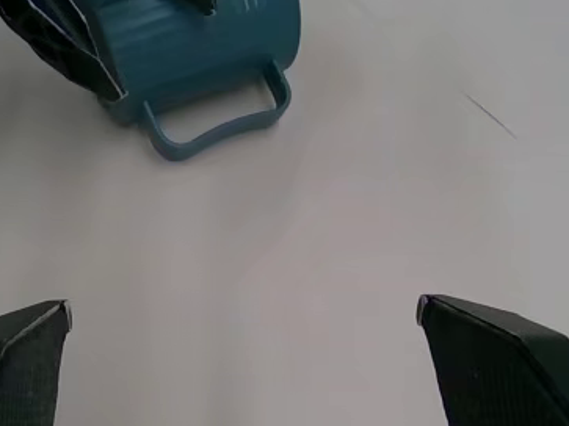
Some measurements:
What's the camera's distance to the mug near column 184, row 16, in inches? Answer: 10
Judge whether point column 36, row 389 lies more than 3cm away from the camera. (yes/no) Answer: Yes
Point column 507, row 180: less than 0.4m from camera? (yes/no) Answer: Yes
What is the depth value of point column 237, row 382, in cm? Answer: 21
